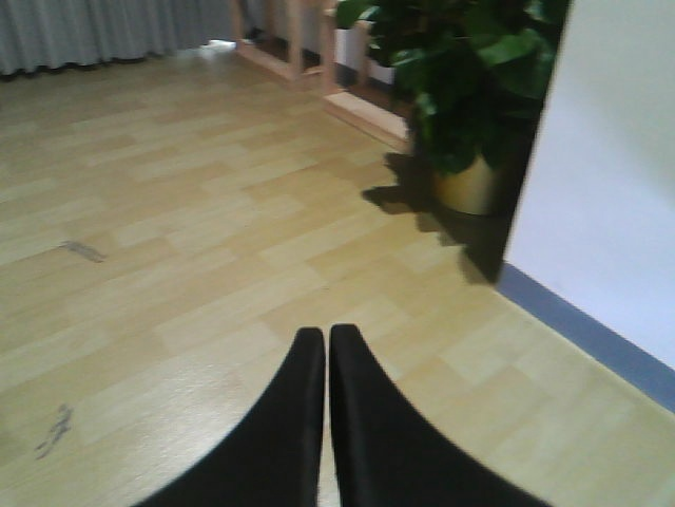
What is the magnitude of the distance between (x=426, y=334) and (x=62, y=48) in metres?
2.610

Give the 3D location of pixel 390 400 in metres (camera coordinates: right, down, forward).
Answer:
(0.011, 0.028, 0.086)

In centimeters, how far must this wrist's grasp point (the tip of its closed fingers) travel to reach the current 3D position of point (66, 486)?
110.3

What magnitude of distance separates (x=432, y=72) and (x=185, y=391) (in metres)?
1.045

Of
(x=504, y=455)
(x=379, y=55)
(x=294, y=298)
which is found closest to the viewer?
(x=504, y=455)

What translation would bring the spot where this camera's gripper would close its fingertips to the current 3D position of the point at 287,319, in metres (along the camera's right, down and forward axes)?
(-0.101, 0.205, 1.273)

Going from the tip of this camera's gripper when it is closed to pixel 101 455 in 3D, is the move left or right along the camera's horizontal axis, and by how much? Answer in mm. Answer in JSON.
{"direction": "left", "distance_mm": 447}

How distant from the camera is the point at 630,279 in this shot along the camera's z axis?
1183 mm

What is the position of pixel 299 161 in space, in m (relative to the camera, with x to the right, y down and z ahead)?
(-0.109, -0.290, 2.158)

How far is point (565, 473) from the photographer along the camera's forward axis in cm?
106.4

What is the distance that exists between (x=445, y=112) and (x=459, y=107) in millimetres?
43

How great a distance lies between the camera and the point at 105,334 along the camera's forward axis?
4.365ft

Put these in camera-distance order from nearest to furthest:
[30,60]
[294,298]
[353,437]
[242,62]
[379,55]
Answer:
[353,437], [294,298], [379,55], [30,60], [242,62]

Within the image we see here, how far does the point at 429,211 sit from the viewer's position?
1864mm

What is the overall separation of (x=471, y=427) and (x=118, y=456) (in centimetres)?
73.9

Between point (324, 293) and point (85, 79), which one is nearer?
point (324, 293)

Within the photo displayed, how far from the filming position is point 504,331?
1.393 meters

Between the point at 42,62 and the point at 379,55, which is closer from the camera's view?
the point at 379,55

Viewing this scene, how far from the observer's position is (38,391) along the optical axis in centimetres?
117.9

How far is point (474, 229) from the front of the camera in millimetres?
1775

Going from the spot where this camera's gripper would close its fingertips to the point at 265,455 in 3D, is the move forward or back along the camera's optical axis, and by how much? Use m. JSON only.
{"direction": "back", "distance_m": 0.051}

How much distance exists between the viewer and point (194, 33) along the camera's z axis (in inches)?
127.68

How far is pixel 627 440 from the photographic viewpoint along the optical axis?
1127 mm

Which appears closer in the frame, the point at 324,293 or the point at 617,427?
the point at 617,427

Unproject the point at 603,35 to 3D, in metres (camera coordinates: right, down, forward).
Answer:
(0.556, -0.391, 1.051)

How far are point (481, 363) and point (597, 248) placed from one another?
38.5 centimetres

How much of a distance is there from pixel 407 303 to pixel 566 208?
480mm
